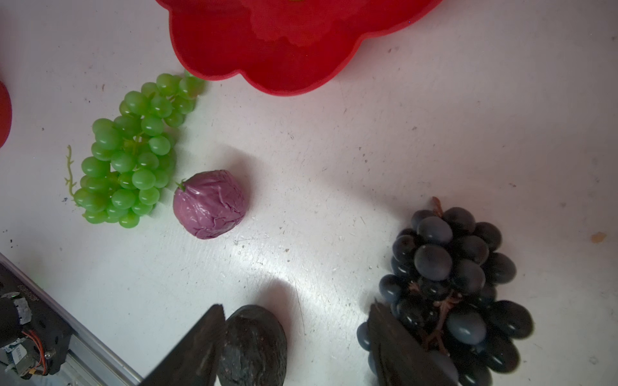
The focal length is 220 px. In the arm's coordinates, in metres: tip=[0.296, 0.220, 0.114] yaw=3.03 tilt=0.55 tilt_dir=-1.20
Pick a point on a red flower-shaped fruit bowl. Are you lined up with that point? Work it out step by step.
Red flower-shaped fruit bowl: at (286, 43)
Going straight down, the gripper lands at: (333, 255)
Gap right in the picture ≈ -0.042 m
Gap up in the picture ≈ 0.181 m
Picture right, in the arm's axes = (cos(yaw), sin(yaw)) = (cos(3.03), sin(3.03)) = (-0.994, 0.111)
Picture up, in the arm's axes = (-sin(yaw), cos(yaw)) = (-0.111, -0.994)
Move = gap right × picture right + gap up × picture up = -0.042 × (-0.994, 0.111) + 0.181 × (-0.111, -0.994) = (0.022, -0.185) m
Target = tip + move = (0.296, 0.220) + (0.022, -0.185) = (0.318, 0.035) m
Distance to move = √(0.022² + (-0.185)²) = 0.186 m
Lined up (within 0.02 m)? 0.186 ≥ 0.02, so no
